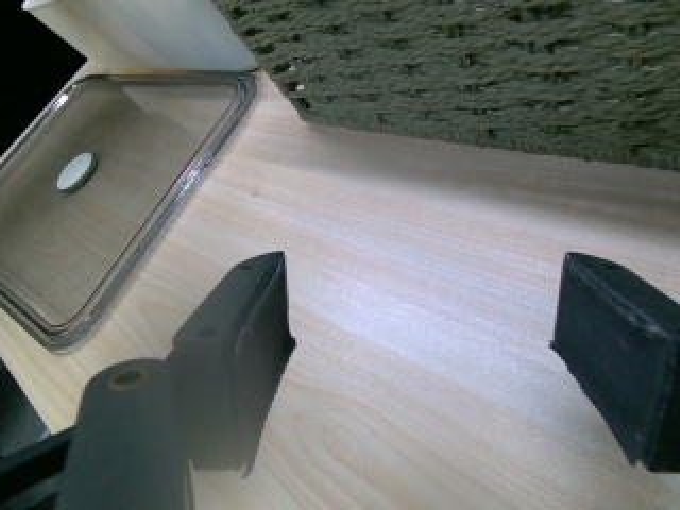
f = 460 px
the spot at pixel [211, 213] distance from lens (centimetres): 25.9
the spot at pixel [262, 455] distance from viewpoint (centimetres): 16.8
depth at the bench at [443, 232] (centimetres): 17.4
